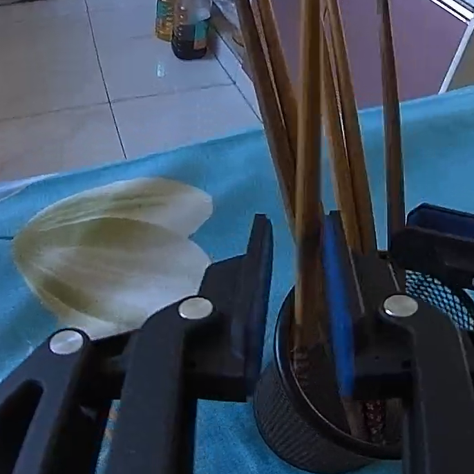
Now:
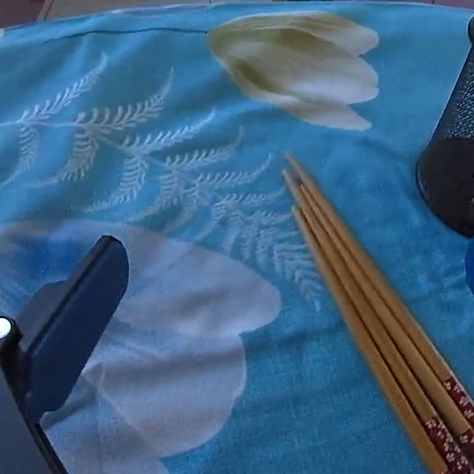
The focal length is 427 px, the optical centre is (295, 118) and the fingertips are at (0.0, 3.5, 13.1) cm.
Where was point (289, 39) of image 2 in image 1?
[103, 233]
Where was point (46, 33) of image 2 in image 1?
out of view
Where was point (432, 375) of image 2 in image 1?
out of view
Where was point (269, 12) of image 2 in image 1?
[84, 189]
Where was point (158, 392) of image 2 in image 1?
out of view
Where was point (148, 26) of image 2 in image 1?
out of view
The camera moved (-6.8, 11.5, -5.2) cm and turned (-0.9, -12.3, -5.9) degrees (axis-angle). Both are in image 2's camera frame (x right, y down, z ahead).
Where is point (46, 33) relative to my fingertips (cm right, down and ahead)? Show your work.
Match in image 1: out of view, so can't triangulate
Depth ≈ 26.4 cm
Right of the camera ≈ -17.9 cm
Down from the camera ≈ -6.1 cm
Offset = (right, down, depth) - fingertips = (-17.9, -6.1, 26.4) - (0.0, 3.5, 13.1) = (-17.9, -9.6, 13.3) cm
Between the fingers? no
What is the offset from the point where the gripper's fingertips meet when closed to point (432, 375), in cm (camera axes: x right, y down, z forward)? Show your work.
Match in image 1: out of view, so can't triangulate
Depth ≈ 14.6 cm
Right of the camera ≈ 5.7 cm
Down from the camera ≈ 10.6 cm
Offset = (right, down, depth) - fingertips = (5.7, 10.6, 14.6) - (0.0, 3.5, 13.1) = (5.7, 7.1, 1.5) cm
Between the fingers? no
